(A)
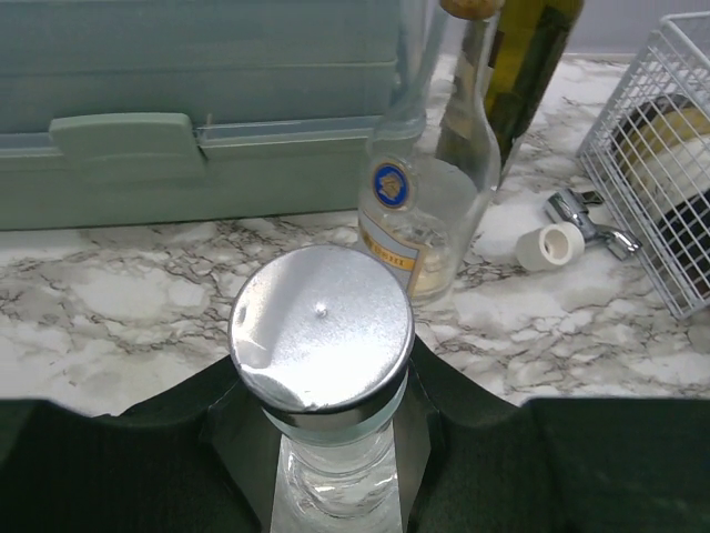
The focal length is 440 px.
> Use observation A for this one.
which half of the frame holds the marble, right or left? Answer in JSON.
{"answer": "left"}
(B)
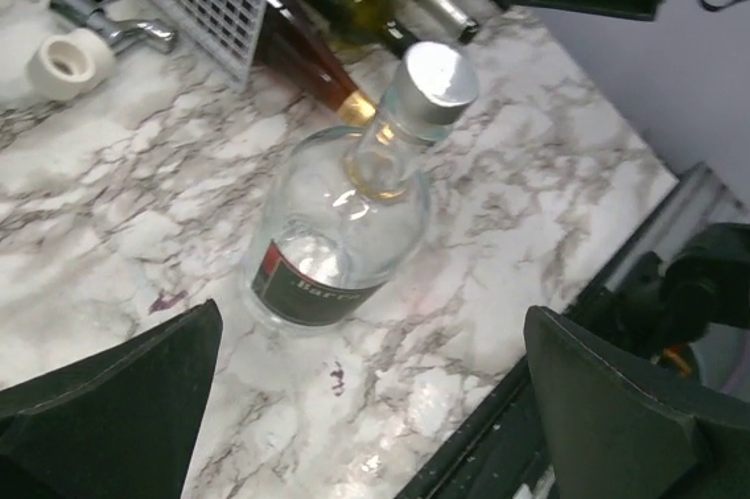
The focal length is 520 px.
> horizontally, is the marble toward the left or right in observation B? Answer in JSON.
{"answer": "left"}
